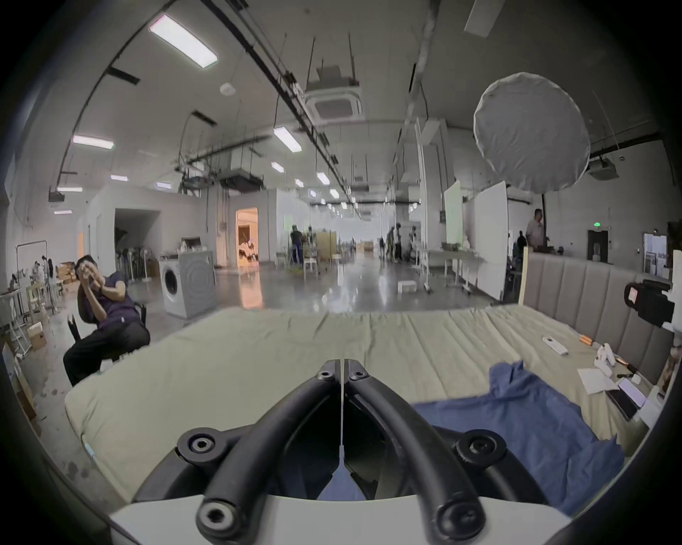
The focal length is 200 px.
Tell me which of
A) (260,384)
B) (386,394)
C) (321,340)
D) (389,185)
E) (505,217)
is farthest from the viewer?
(389,185)

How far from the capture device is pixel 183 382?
17.08 inches

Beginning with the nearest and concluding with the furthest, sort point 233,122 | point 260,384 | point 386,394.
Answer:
1. point 386,394
2. point 260,384
3. point 233,122

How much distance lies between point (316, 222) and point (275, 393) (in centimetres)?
762.4

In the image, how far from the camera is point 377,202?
7.218 meters

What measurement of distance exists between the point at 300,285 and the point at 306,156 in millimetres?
5222

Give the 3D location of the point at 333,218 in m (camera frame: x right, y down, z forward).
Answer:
(-0.304, -2.127, 7.638)

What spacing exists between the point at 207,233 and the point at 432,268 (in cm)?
777.7

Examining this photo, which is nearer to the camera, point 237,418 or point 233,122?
point 237,418

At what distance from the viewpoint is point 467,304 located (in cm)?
253.4

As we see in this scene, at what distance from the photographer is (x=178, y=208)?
5.340m

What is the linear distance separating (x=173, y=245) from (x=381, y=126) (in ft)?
26.222

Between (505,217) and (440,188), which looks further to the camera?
(440,188)

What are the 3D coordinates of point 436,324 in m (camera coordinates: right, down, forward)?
(0.455, 0.248, 0.885)

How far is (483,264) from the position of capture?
294.3cm

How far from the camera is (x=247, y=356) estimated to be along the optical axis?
64.2 centimetres

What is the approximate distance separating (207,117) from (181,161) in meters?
1.831

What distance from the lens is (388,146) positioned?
6277 millimetres

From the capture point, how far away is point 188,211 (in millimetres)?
5811

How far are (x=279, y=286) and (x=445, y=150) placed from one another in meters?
6.382

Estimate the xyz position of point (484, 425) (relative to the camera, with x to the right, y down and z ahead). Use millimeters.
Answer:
(320, 342, 289)

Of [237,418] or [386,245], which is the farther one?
[386,245]

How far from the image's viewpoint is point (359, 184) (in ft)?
25.172
